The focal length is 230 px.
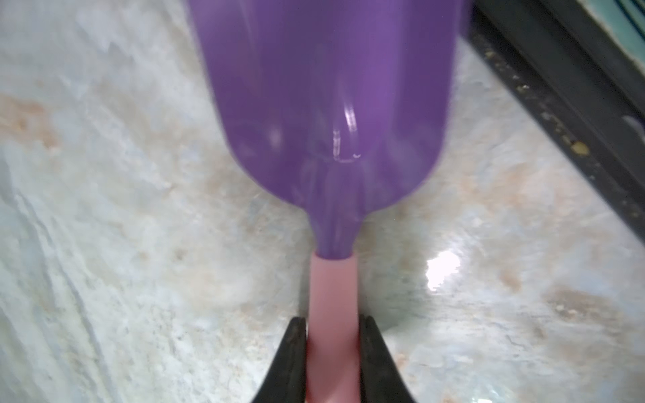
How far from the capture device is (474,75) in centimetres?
7.7

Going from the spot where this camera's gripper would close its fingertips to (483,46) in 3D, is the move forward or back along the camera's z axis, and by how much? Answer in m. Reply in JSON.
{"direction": "back", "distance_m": 0.020}

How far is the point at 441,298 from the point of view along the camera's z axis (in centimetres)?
9.0

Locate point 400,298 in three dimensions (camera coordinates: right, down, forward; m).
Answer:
(0.030, 0.037, 0.092)

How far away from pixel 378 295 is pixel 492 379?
5.9cm

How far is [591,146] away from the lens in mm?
76

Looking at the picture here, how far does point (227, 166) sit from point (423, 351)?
0.110 meters

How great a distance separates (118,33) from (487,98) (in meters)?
0.141

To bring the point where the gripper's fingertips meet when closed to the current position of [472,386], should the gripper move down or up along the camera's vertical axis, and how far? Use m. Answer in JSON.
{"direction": "down", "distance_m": 0.024}

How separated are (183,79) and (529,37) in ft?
0.406

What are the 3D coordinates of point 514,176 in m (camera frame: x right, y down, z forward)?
(0.066, -0.008, 0.080)

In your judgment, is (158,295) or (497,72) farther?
(158,295)

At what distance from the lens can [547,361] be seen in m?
0.090

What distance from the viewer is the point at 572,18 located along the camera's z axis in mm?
72

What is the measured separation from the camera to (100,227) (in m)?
0.106

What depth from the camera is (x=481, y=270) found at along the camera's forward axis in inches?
3.41

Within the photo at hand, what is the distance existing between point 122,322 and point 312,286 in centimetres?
10.8

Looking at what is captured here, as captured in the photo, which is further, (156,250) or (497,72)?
(156,250)

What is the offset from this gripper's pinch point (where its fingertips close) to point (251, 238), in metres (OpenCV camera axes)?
(-0.033, -0.035, 0.001)

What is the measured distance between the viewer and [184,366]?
11.4 centimetres

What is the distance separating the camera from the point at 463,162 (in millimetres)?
81

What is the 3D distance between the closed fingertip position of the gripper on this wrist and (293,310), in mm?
17

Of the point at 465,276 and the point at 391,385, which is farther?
the point at 465,276

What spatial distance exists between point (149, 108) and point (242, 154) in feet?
0.136

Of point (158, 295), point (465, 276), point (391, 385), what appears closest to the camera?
point (391, 385)

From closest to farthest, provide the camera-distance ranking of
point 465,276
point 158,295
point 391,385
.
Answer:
point 391,385, point 465,276, point 158,295

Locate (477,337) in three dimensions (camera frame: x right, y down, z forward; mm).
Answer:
(61, 52, 92)
